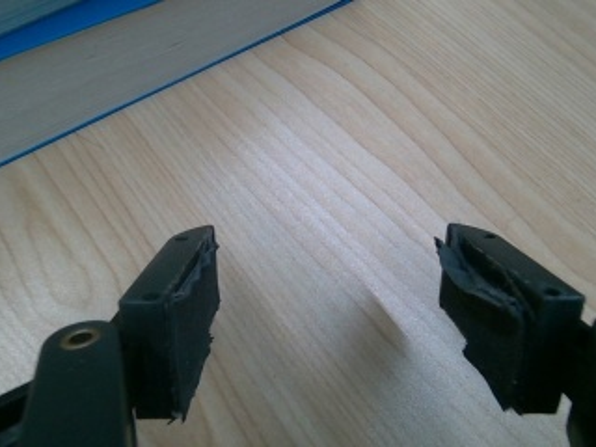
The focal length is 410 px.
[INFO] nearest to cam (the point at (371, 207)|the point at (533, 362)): the point at (533, 362)
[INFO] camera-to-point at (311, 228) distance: 5 in
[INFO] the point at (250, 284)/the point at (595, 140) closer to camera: the point at (250, 284)
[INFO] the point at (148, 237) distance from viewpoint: 5 in
